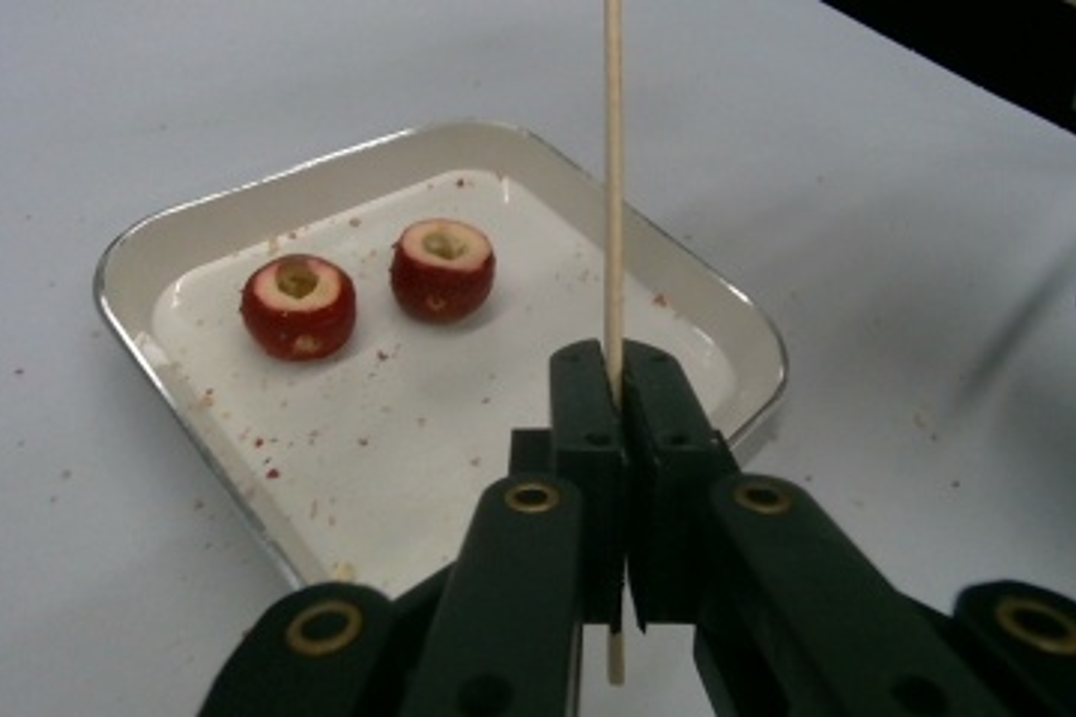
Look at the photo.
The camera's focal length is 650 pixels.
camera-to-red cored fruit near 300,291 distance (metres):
0.173
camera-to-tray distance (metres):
0.163
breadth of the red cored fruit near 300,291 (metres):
0.027
